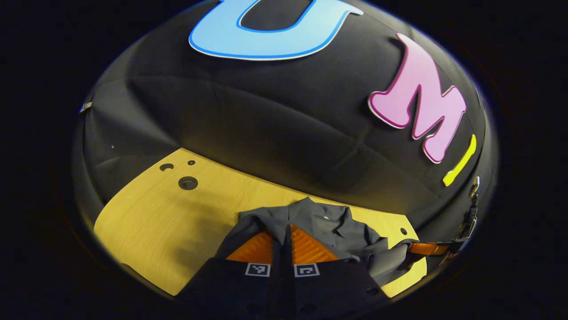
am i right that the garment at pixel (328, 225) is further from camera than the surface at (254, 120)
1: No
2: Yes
2
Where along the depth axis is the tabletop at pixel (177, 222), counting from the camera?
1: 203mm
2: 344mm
1
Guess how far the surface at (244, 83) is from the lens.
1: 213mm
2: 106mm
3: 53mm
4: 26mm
1
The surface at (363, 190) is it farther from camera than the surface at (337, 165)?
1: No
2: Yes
2
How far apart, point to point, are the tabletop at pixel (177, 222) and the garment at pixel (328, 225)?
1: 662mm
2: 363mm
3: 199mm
2
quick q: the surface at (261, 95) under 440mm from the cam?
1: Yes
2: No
1
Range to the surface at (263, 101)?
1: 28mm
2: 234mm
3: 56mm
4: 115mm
2
